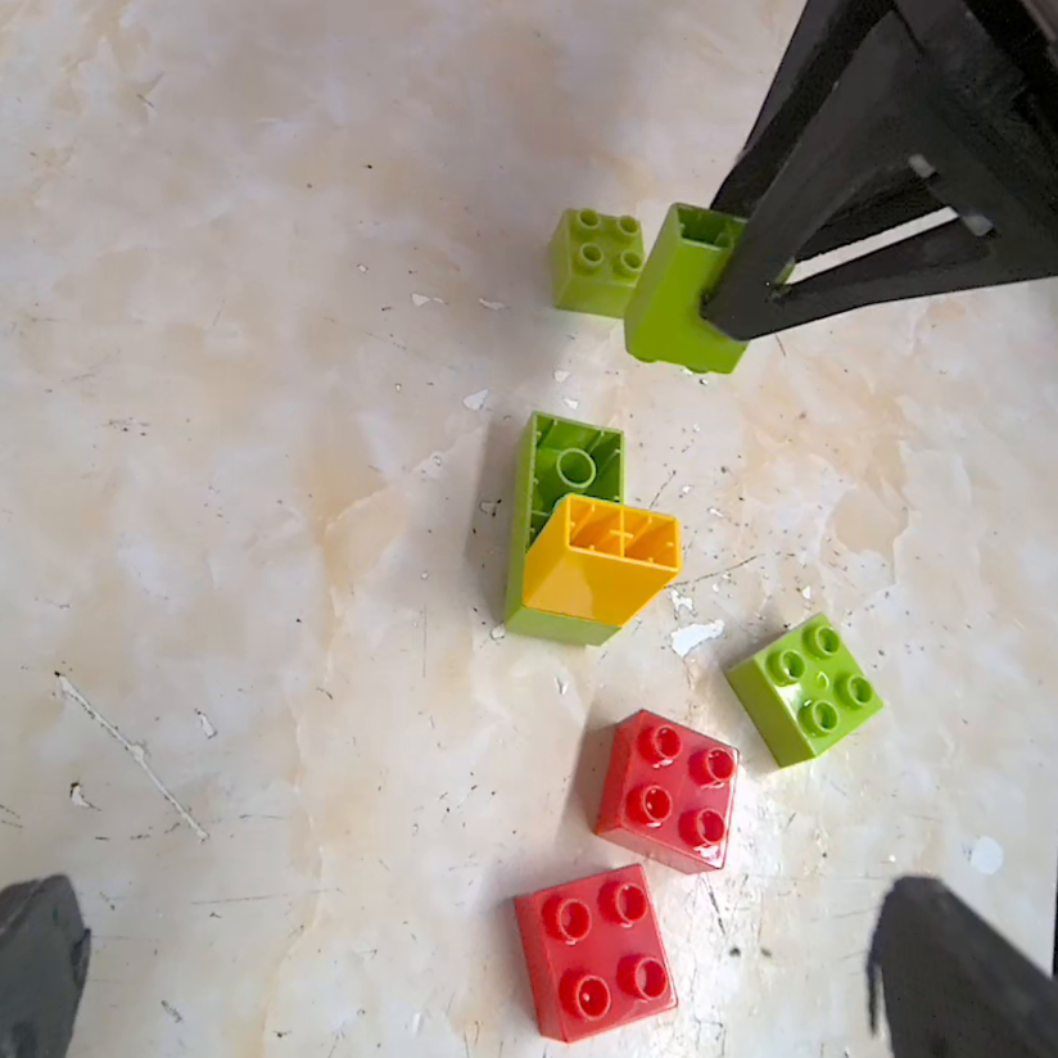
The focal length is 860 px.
Relative to the camera, the green brick near column 806, row 697 sits at a depth of 10 inches.
